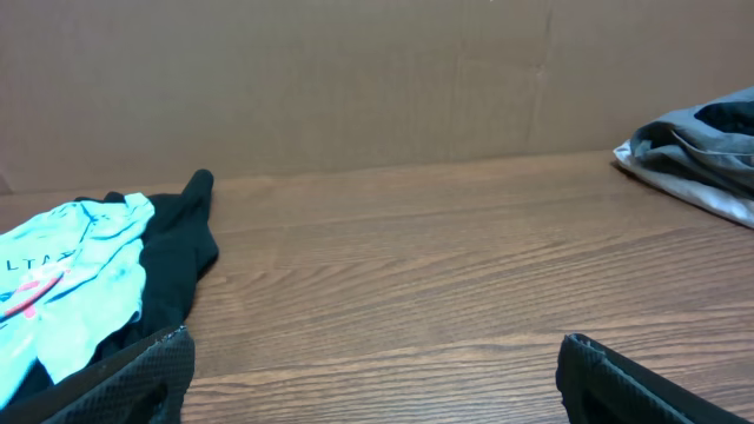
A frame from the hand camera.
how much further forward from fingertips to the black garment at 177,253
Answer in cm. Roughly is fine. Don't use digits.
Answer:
twenty-four centimetres
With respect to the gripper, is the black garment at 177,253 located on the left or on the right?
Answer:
left
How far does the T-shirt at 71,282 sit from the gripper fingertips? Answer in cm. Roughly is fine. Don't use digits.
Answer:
thirty-eight centimetres
